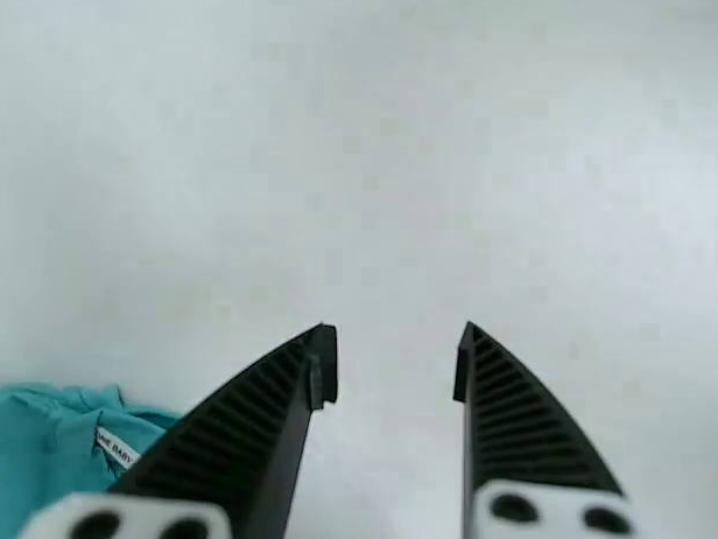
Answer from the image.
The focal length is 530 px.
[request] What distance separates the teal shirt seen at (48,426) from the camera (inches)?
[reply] About 9.8in from the camera.
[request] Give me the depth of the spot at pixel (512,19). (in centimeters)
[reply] The spot at pixel (512,19) sits about 19.9cm away.
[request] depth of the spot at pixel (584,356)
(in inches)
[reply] Estimated at 8.7in.
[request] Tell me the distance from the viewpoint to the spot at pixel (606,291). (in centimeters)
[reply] 21.5cm, roughly.
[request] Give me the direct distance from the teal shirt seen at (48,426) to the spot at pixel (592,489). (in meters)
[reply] Approximately 0.250m.
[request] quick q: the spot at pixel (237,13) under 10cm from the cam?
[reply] no
